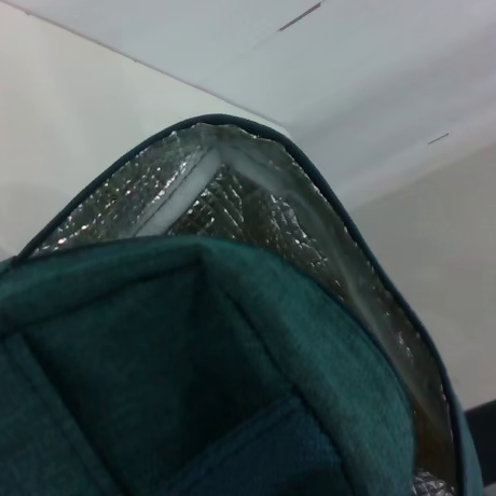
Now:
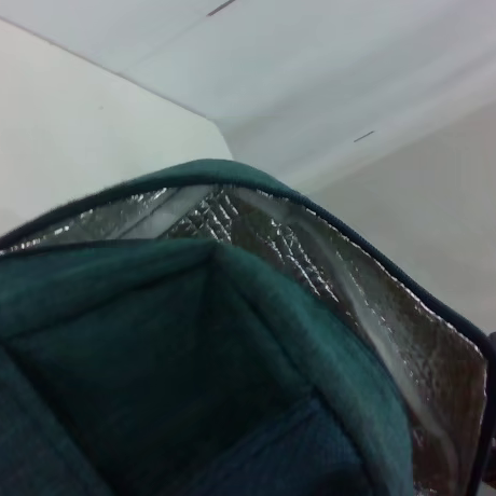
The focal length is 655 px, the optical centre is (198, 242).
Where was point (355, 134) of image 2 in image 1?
[425, 138]
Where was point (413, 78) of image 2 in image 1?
[485, 84]
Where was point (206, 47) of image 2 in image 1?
[276, 59]
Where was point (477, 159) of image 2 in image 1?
out of view
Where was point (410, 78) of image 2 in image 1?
[482, 84]
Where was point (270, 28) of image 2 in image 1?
[338, 40]
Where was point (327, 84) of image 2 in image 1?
[395, 91]
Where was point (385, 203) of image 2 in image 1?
[456, 207]
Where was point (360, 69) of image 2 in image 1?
[430, 76]
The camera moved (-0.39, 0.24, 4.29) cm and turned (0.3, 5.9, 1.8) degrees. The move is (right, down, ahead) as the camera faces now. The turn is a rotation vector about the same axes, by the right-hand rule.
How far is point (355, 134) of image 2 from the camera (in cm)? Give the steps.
In image 1: (425, 138)
Lens distortion: small
With the camera's turn undone = (425, 138) rotated by (-0.3, -5.9, -1.8) degrees = (348, 139)
Shift in x = 348 - 355 = -7 px, too small to triangulate
Depth: about 116.5 cm
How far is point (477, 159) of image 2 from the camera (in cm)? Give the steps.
In image 1: out of view, so can't triangulate
Depth: about 140.8 cm
